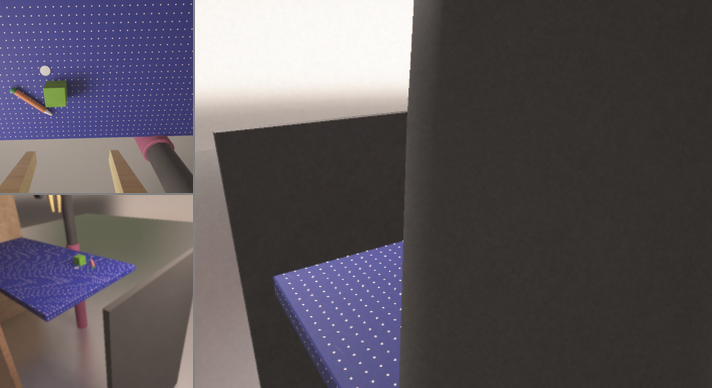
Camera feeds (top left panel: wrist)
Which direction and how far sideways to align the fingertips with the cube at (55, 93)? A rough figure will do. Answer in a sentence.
The horizontal offset in the image from the tool tip to the cube at (55, 93) is 4 cm to the left.

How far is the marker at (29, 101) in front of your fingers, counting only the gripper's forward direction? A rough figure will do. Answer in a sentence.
Measured along the approach axis, the fingertips are short of the marker at (29, 101) by 27 cm.

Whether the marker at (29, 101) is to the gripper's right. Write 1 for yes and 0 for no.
0

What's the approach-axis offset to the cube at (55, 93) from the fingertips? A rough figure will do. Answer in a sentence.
Along where the gripper points, the separation between its tips and the cube at (55, 93) is 23 cm.

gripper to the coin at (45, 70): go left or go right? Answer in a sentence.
Relative to the gripper, the coin at (45, 70) is on the left.

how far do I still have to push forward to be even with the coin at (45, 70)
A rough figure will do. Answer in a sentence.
The approach depth from the fingertips to the coin at (45, 70) is about 27 cm.

